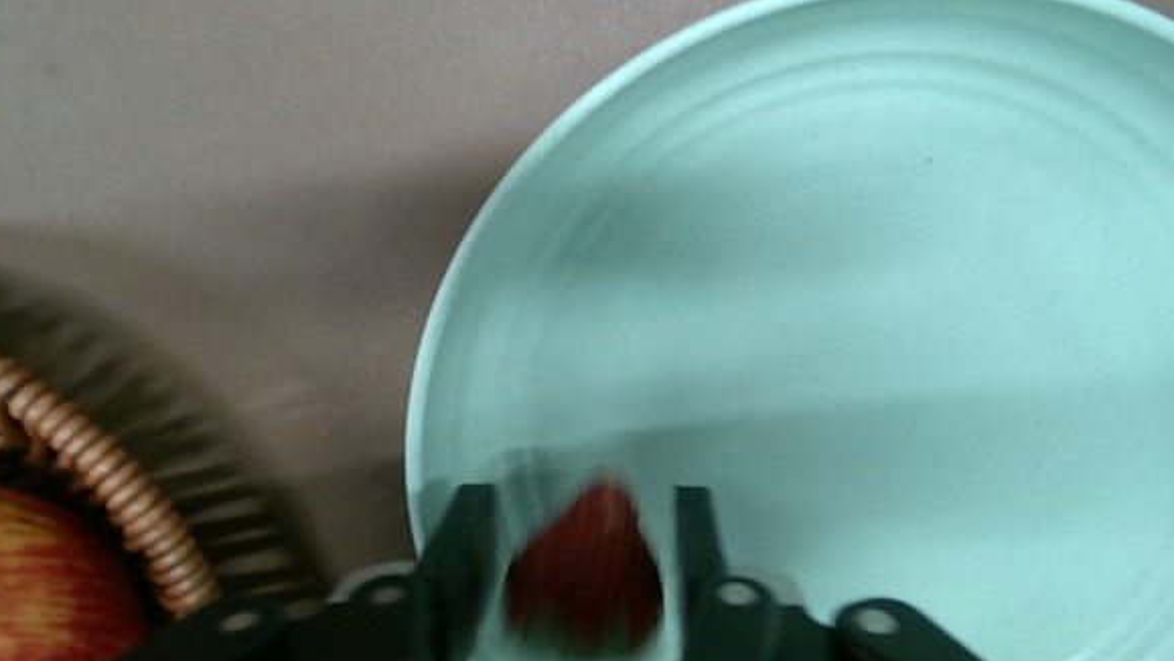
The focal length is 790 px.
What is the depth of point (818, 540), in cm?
18.0
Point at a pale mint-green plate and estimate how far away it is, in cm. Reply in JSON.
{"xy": [893, 260], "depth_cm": 17.0}
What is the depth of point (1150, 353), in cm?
17.1
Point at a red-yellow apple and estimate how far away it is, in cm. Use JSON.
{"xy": [59, 609], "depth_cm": 14.4}
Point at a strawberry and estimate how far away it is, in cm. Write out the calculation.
Position in the image: (580, 589)
Edges: (543, 532), (645, 639)
Span in the image = √((645 − 543)² + (639 − 532)²) = 148 px
Real span ≈ 2.8 cm
Distance = focal length × real span ÷ span in the image = 790 × 2.8 ÷ 148 = 14.9 cm
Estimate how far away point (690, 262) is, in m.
0.170
